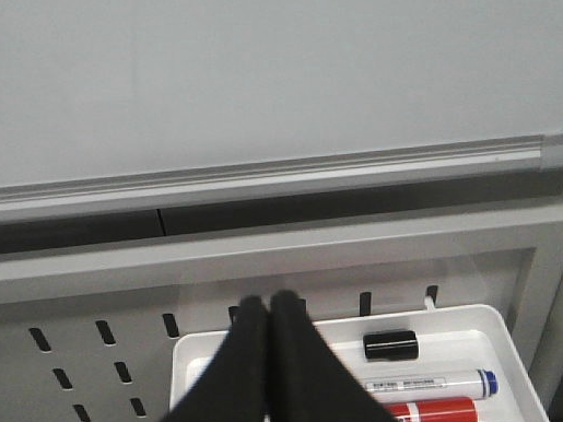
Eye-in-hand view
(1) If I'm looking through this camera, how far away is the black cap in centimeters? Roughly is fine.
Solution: approx. 34 cm
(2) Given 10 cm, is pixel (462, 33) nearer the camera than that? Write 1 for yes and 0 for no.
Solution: 0
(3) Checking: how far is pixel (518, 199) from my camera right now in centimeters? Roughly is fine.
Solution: approx. 30 cm
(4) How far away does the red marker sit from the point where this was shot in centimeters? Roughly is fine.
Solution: approx. 30 cm
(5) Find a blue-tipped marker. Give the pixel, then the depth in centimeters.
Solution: (432, 383), 31 cm
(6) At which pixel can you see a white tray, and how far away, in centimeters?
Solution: (514, 370), 31 cm
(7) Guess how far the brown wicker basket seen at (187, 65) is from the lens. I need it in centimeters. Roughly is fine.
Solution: I can't tell, because I don't see any brown wicker basket.
